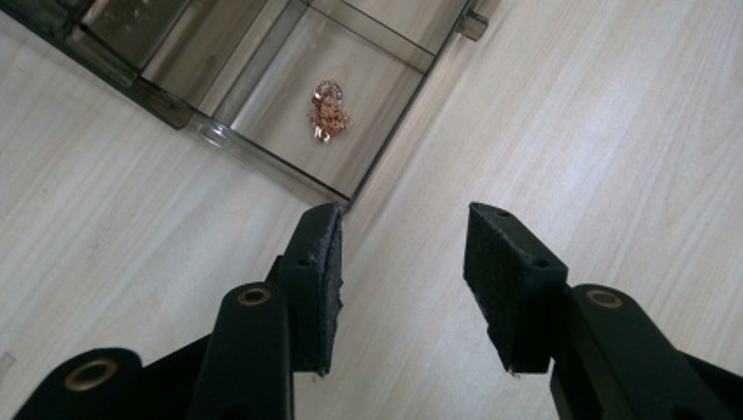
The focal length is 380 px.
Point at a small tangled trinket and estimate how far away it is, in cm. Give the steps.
Pixel: (328, 116)
Endpoints: (322, 83), (333, 136)
Span in the image = sqrt((333 - 322)**2 + (136 - 83)**2) = 54 px
Actual span ~ 2.5 cm
Distance from the camera = focal length * actual span / span in the image = 380 * 2.5 / 54 = 17.6 cm
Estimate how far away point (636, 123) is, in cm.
18.0
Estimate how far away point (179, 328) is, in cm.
16.1
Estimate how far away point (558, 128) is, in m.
0.178
